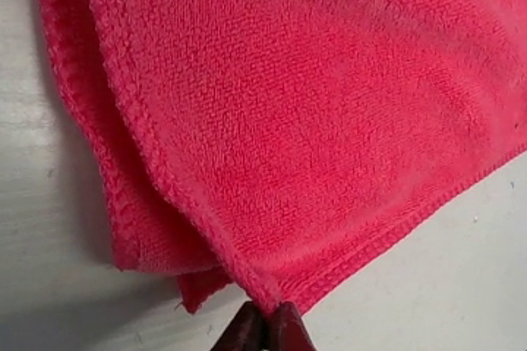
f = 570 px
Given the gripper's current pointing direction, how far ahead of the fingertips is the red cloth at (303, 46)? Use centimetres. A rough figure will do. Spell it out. Five centimetres.
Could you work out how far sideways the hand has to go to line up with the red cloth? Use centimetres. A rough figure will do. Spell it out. One centimetre to the right.
